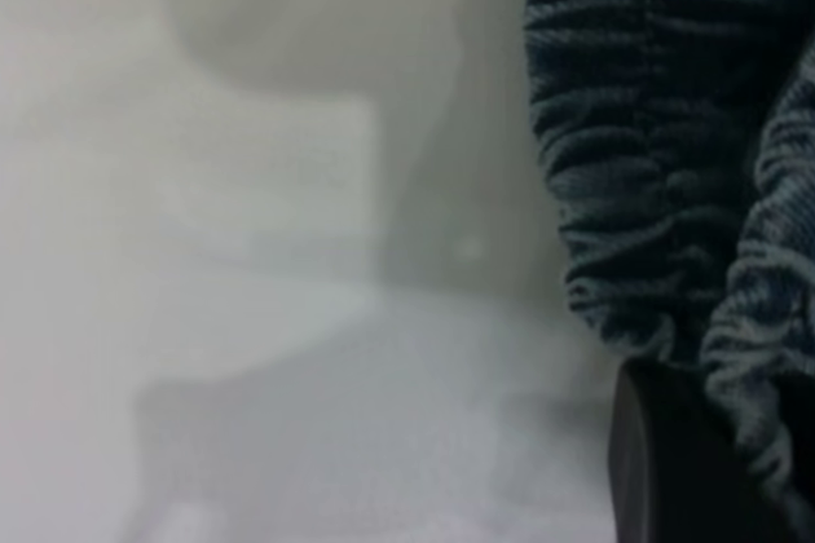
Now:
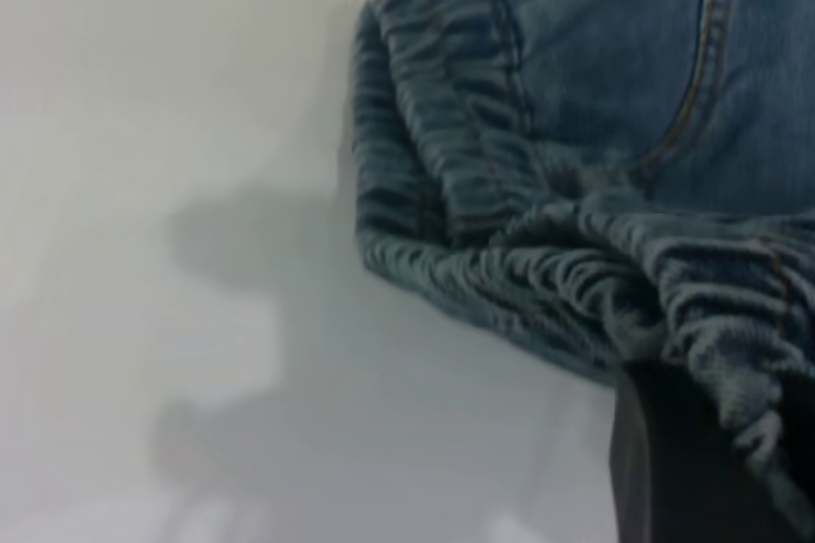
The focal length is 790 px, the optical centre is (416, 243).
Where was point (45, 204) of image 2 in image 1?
out of view
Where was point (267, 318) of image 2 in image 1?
out of view
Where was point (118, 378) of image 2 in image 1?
out of view
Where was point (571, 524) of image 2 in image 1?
out of view
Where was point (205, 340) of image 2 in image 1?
out of view
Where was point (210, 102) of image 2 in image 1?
out of view
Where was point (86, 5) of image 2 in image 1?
out of view
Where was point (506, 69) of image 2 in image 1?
out of view
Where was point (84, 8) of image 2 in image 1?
out of view
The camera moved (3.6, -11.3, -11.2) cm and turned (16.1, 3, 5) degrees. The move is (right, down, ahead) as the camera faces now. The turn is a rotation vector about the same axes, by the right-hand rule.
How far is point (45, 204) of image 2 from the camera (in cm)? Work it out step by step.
Same point in image 1: out of view, so can't triangulate
Estimated depth ≈ 25.2 cm
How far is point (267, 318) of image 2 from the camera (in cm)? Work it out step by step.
Same point in image 1: out of view, so can't triangulate
Estimated depth ≈ 25.7 cm
